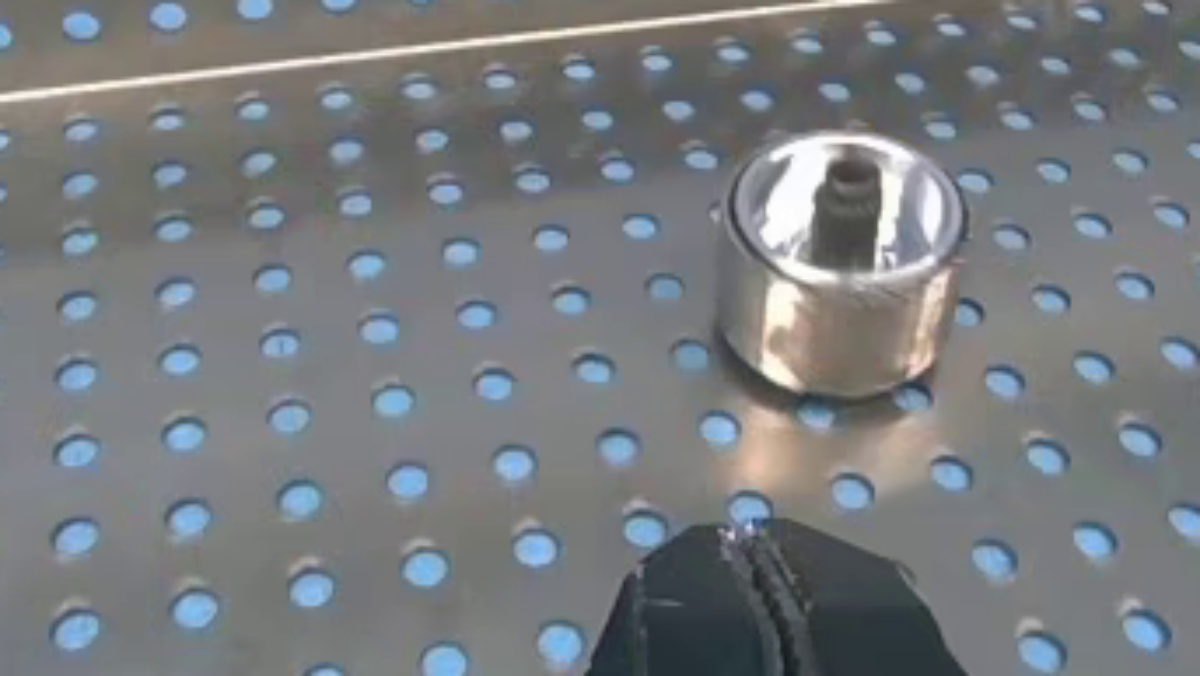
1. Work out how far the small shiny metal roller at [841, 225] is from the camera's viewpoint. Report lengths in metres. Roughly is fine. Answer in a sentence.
The range from the camera to the small shiny metal roller at [841, 225] is 0.20 m.
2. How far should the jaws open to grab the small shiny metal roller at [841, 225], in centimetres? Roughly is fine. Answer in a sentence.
In reality, the small shiny metal roller at [841, 225] is 3 cm wide.
